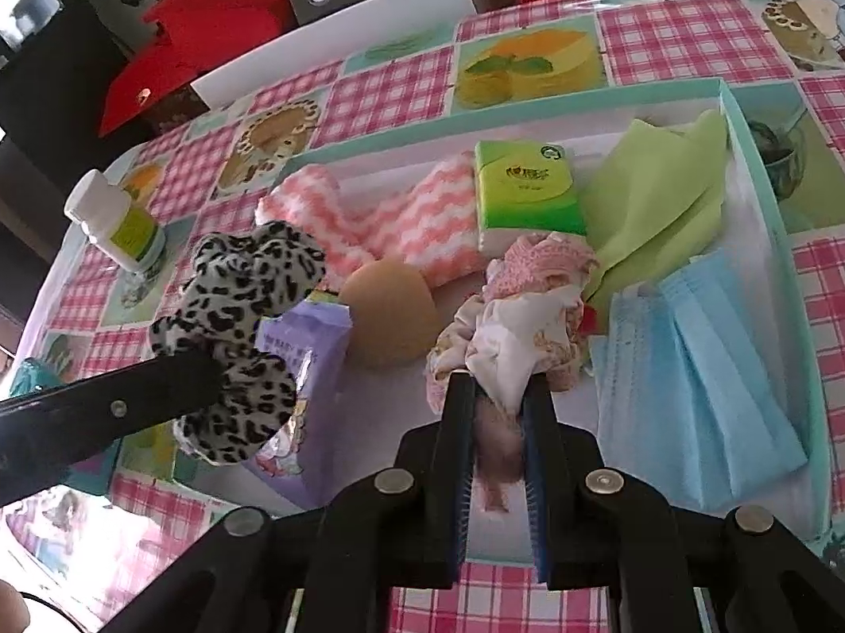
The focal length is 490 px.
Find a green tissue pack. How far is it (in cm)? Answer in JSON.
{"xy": [526, 195], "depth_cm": 22.1}
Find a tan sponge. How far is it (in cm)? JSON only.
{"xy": [392, 314], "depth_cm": 21.4}
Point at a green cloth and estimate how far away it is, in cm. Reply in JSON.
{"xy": [665, 191], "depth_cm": 22.4}
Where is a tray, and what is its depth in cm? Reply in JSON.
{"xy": [767, 207], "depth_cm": 18.8}
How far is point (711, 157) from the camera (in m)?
0.232
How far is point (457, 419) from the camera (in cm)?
9.8
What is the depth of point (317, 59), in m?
0.510
